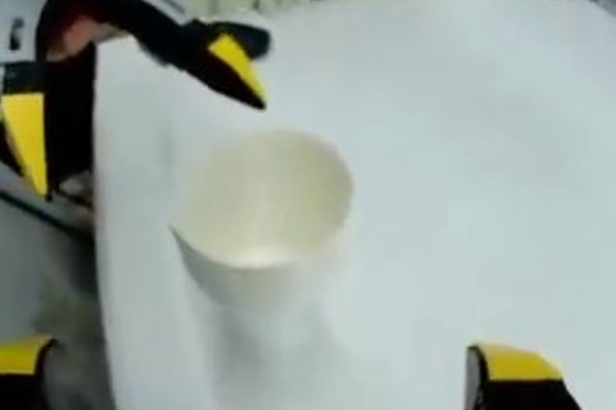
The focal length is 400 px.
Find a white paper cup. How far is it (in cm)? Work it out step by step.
Position in the image: (260, 216)
Opposite edges: (176, 209), (336, 251)
Size in pixels = √((336 − 176)² + (251 − 209)²) = 165 px
Physical size ≈ 6.2 cm
Distance from the camera = focal length × physical size / size in pixels = 400 × 6.2 / 165 = 15.0 cm
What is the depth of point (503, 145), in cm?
31.9
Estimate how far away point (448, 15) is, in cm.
53.3
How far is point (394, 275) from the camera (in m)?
0.238
